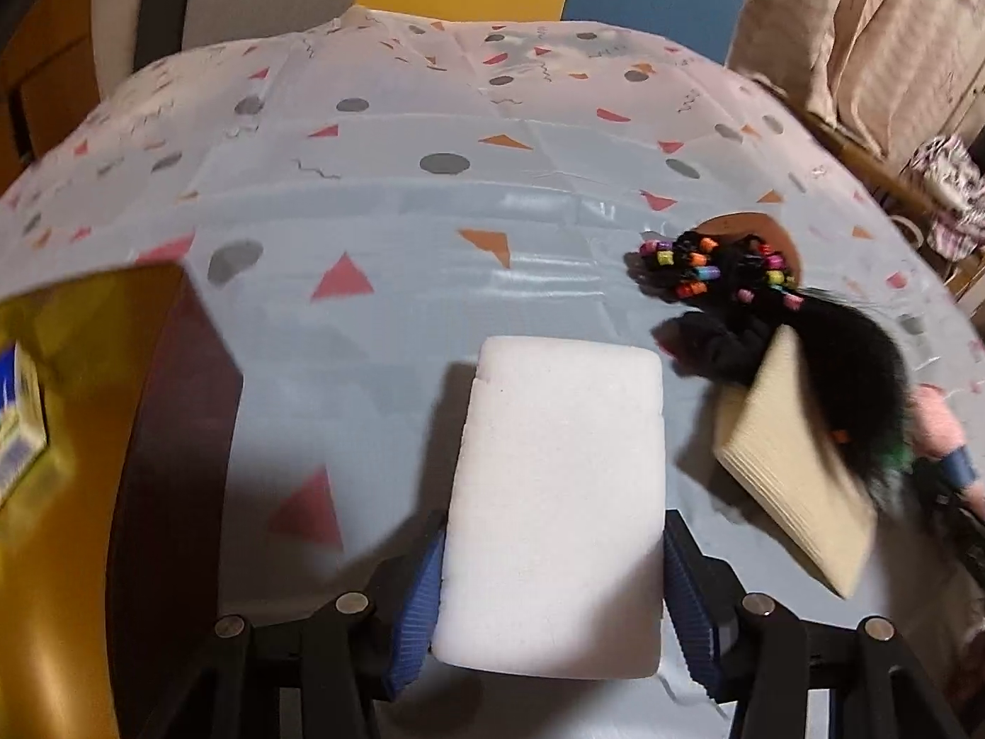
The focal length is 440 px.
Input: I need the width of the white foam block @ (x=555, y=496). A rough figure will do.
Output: 6 cm
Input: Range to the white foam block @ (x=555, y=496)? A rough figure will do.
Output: 11 cm
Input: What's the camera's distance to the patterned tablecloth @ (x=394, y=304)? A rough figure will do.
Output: 16 cm
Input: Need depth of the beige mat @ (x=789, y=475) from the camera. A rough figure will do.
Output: 15 cm
